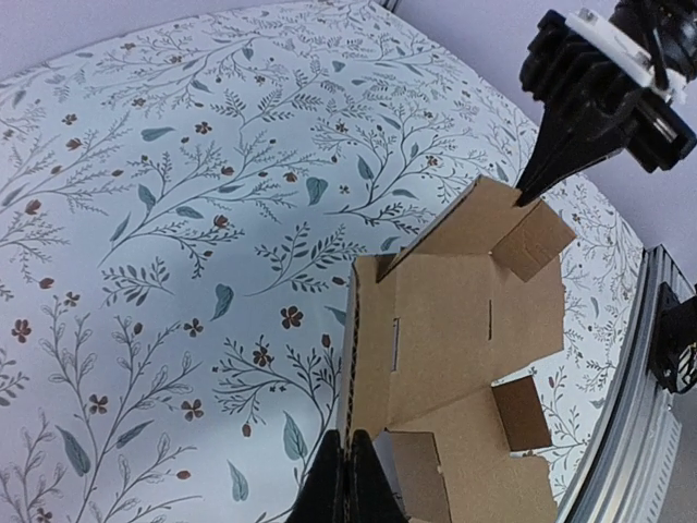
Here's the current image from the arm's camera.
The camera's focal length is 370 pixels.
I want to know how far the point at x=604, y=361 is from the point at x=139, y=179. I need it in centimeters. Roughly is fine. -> about 50 cm
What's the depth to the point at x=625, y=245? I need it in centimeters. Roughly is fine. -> about 47 cm
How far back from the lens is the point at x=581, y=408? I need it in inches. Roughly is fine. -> about 12 in
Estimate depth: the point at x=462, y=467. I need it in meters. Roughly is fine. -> about 0.22 m
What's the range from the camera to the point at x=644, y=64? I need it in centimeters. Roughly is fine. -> about 8 cm
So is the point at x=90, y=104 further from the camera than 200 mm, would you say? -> yes
